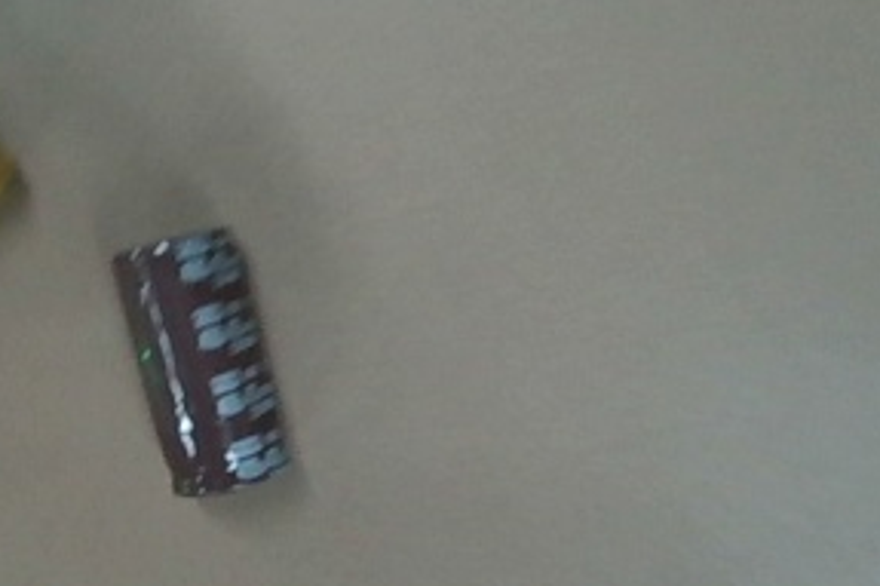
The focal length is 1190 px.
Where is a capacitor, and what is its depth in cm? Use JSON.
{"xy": [210, 363], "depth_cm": 27.9}
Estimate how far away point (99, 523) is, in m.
0.318
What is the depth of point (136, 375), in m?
0.310
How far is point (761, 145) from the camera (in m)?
0.279
